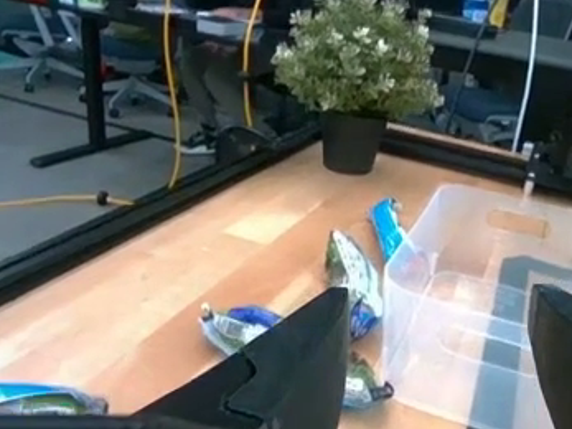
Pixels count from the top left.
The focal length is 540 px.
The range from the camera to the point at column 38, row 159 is 306.7 centimetres.
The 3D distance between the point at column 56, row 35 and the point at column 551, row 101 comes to 457.3 centimetres.
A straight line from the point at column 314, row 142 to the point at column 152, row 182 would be 228.9 centimetres long.
